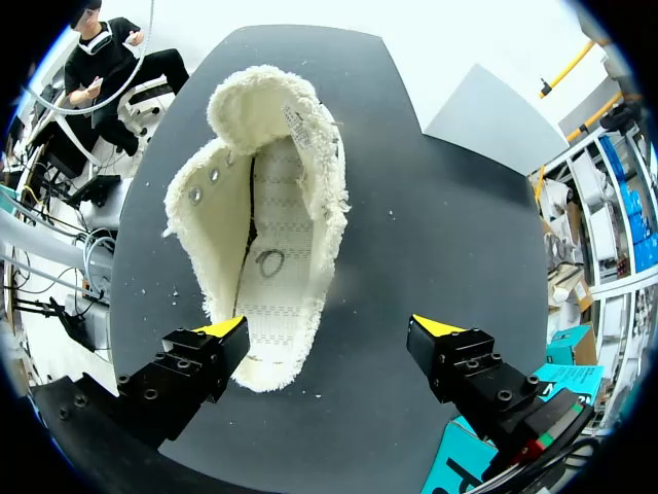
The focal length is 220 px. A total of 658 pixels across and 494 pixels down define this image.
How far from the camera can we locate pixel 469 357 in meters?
0.062

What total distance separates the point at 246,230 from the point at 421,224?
176 mm

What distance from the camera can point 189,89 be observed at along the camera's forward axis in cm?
22.7

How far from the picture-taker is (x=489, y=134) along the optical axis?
0.228m

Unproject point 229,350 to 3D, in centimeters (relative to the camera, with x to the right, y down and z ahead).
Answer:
(-4.6, 4.9, 8.4)

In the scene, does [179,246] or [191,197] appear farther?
[179,246]

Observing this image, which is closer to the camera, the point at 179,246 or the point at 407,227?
the point at 179,246

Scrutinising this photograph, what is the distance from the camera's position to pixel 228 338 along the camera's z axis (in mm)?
84

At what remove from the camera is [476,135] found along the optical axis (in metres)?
0.238

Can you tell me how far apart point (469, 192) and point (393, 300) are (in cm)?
18.7

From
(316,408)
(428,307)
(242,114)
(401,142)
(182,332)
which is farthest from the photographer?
(401,142)

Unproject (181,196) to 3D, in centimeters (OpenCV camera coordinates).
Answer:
(-7.8, -2.5, 9.2)

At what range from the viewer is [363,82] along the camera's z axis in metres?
0.271

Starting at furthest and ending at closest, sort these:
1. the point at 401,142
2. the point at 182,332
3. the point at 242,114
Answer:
the point at 401,142, the point at 242,114, the point at 182,332

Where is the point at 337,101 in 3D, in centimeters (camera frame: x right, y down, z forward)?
(1.0, -19.5, 25.0)

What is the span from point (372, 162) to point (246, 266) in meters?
0.173

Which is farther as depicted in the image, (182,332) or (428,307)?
(428,307)

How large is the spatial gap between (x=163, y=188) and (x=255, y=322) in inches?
7.06

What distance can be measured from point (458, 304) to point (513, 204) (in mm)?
225

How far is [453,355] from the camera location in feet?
0.207

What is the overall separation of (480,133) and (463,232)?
0.160 m

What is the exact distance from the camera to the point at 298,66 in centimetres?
26.4

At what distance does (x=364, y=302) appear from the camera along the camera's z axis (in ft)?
0.630
